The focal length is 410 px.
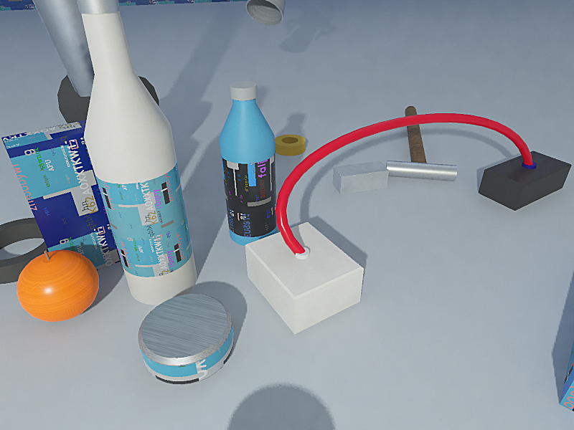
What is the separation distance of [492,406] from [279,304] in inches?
8.14

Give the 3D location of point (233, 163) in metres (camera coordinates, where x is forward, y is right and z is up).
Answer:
(0.468, -0.061, 0.060)

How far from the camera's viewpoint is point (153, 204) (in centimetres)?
38.1

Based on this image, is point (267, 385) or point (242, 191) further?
point (242, 191)

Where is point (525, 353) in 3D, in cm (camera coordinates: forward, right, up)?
(38.5, 22.5, -13.1)

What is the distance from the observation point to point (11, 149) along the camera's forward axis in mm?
384

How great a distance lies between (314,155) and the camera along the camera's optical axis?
0.443m

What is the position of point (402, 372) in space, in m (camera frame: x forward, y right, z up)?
(0.370, 0.104, -0.143)

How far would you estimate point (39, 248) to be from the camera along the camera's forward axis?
49.3 cm

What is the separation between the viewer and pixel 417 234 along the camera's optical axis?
1.795ft

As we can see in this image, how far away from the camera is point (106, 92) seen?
33.6cm

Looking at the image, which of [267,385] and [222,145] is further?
[222,145]

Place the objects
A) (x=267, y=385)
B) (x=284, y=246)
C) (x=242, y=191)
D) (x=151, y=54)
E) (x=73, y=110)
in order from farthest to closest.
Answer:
(x=151, y=54) > (x=73, y=110) > (x=242, y=191) > (x=284, y=246) > (x=267, y=385)

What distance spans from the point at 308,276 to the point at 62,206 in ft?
0.893

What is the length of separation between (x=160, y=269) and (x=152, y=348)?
91 millimetres

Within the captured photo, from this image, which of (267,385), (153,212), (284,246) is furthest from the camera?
(284,246)

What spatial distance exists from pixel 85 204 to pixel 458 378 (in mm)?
415

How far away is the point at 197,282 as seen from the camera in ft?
1.556

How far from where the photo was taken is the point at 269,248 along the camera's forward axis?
17.46 inches

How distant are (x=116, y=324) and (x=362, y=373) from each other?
252mm

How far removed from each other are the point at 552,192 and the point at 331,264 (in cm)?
43.0

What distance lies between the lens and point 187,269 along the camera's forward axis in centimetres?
44.7

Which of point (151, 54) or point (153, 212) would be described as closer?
point (153, 212)
